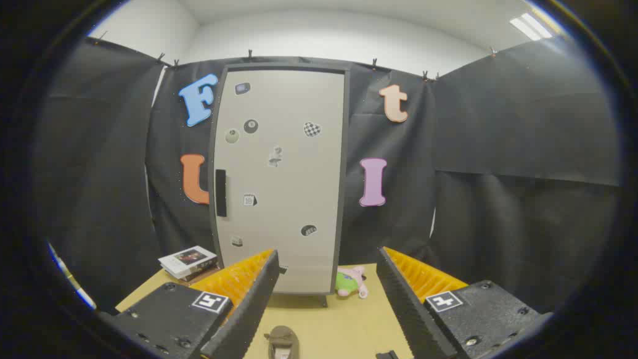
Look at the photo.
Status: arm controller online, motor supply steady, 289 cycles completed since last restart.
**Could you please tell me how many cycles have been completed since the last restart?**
289 cycles

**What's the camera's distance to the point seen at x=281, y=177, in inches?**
19.3in.

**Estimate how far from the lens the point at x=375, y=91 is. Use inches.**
43.6in.

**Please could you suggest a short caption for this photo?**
Gripper facing a stickered door

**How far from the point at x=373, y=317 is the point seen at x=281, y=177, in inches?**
25.6in.

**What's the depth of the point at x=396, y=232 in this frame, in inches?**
45.3in.

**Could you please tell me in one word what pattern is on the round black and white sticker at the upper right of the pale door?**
Checkered

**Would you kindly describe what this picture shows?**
A gripper with orange and black fingers faces a pale, sticker-covered door, with colourful letters on the black sheeting around it and a few items on the surface below.

